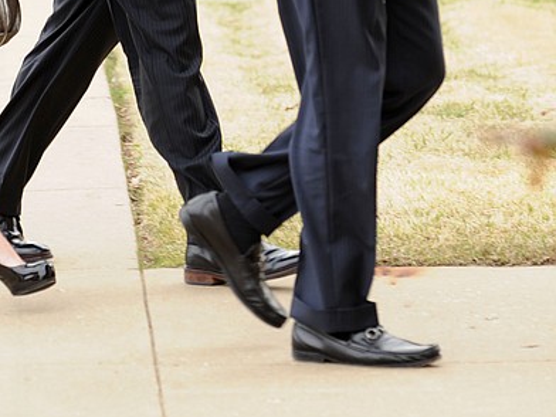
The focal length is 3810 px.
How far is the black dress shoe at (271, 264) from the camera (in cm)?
917.2
